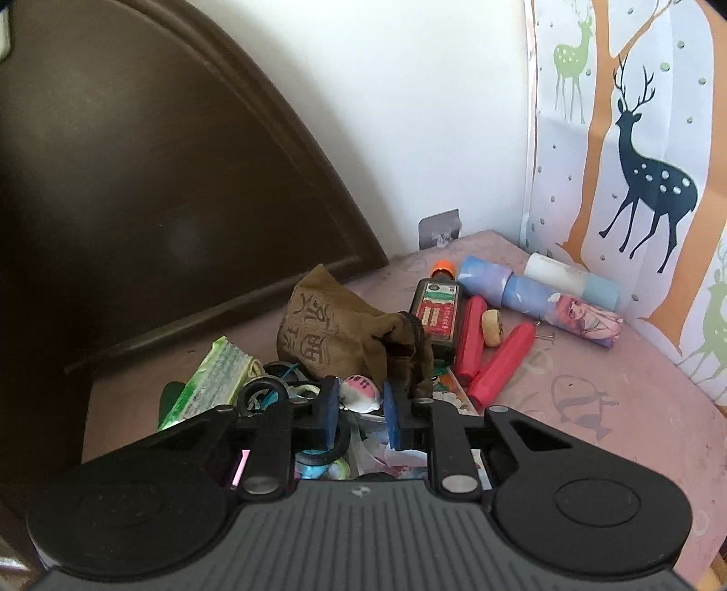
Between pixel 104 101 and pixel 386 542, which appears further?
pixel 104 101

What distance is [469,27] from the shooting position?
23.1cm

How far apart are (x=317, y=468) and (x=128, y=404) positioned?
19.5 cm

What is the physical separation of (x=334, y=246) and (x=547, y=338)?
190mm

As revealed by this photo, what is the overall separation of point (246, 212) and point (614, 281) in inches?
12.31

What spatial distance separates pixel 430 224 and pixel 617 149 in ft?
0.695

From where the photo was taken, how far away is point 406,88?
0.847 feet

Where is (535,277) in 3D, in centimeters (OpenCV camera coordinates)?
(14.9, -2.3, 26.3)

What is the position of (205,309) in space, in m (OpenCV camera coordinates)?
(-0.133, 0.005, 0.271)

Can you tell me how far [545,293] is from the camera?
0.239 metres

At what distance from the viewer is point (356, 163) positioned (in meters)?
0.288

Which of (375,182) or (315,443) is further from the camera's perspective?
(375,182)

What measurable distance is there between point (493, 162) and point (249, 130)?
10.39 inches

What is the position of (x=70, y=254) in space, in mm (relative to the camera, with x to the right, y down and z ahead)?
(-231, -40, 196)

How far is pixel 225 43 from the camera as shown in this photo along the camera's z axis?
6.41 inches

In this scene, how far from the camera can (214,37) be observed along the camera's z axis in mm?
157

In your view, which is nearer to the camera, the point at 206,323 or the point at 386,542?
the point at 386,542

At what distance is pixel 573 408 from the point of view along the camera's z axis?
185 mm

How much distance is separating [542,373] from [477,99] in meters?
0.267

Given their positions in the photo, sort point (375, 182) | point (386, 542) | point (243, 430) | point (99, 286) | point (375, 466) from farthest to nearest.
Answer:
1. point (375, 182)
2. point (99, 286)
3. point (375, 466)
4. point (243, 430)
5. point (386, 542)

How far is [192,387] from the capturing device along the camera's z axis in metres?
0.162

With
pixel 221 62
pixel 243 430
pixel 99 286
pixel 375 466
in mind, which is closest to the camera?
pixel 243 430

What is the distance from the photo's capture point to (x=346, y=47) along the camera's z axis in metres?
0.219
